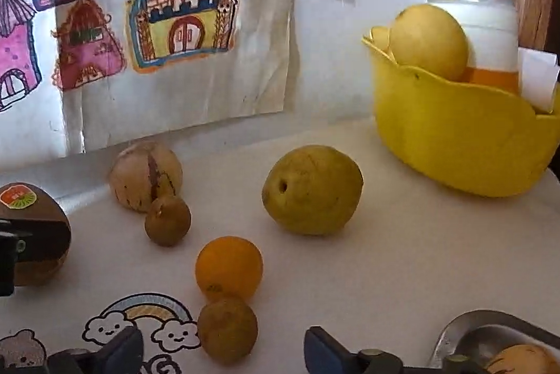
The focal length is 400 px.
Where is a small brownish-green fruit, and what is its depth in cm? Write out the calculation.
Position in the image: (227, 330)
Opposite edges: (219, 300), (238, 363)
Span in pixels = sqrt((238 - 219)**2 + (363 - 300)**2) = 66 px
True span ~ 2.8 cm
Distance = focal length * true span / span in pixels = 400 * 2.8 / 66 = 17.0 cm
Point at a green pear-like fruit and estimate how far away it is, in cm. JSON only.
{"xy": [312, 190], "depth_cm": 20.5}
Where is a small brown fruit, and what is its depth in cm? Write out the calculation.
Position in the image: (167, 222)
Opposite edges: (155, 244), (181, 197)
Span in pixels = sqrt((181 - 155)**2 + (244 - 197)**2) = 54 px
True span ~ 3.0 cm
Distance = focal length * true span / span in pixels = 400 * 3.0 / 54 = 22.2 cm
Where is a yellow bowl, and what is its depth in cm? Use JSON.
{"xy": [461, 140], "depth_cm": 23.0}
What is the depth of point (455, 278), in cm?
20.6
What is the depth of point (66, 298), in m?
0.196
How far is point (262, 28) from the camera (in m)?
0.271
